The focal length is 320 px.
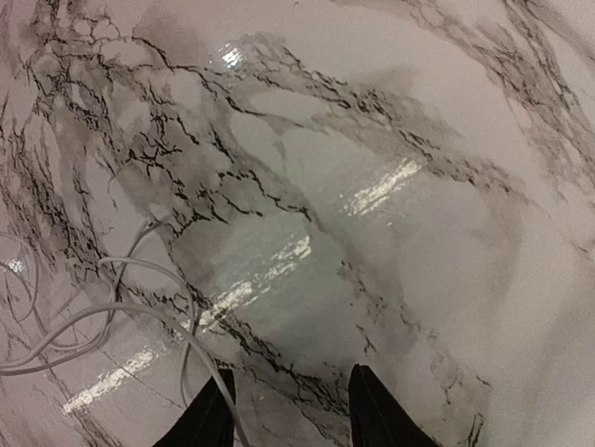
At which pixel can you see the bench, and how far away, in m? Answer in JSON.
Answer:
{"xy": [418, 186], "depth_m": 0.105}

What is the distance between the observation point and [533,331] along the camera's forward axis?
3.74 inches

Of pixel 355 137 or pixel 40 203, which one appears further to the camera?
pixel 40 203

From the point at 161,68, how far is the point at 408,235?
121 millimetres

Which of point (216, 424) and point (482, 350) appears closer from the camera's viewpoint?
point (216, 424)

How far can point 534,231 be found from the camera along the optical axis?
0.319 feet

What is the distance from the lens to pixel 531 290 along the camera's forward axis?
0.096 m

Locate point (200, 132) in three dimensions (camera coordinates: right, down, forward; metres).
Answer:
(-0.034, -0.034, 0.117)

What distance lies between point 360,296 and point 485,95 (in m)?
0.091

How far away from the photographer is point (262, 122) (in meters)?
0.114

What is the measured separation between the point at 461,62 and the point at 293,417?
0.152 m

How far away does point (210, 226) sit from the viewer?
0.376ft

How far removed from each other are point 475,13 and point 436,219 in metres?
0.095

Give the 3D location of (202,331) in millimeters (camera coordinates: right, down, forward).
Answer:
(-33, 41, 113)

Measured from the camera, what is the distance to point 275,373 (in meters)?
0.108

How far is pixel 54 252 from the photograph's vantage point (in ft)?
0.413

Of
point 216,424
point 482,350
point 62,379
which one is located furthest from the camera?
point 62,379

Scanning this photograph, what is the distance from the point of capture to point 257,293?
111 mm
